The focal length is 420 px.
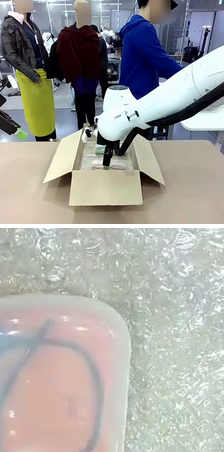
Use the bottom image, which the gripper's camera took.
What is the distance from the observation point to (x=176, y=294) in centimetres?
17.5

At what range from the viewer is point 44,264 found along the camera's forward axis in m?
0.16

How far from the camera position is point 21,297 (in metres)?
0.16

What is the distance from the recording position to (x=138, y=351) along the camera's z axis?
0.17 metres

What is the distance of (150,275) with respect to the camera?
17.1 cm

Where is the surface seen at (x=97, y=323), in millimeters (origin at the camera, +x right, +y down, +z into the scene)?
(-6, -7, 168)

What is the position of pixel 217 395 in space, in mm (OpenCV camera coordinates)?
(48, 24, 185)

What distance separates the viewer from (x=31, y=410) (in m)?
0.17

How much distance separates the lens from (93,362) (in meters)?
0.17

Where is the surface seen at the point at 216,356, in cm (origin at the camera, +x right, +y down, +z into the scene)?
(4.7, 0.7, 18.2)

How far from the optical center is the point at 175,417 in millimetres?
182

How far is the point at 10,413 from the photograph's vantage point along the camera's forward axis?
0.16 meters
